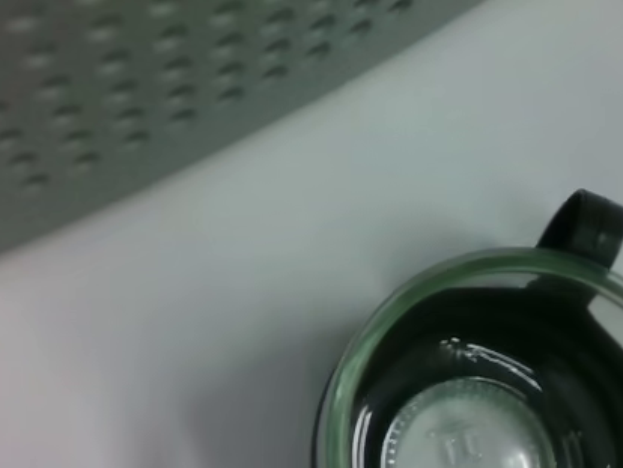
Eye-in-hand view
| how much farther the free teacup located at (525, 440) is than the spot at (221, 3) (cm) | 4.2 |
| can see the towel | no |
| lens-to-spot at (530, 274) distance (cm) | 17.6 |
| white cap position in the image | not in the image |
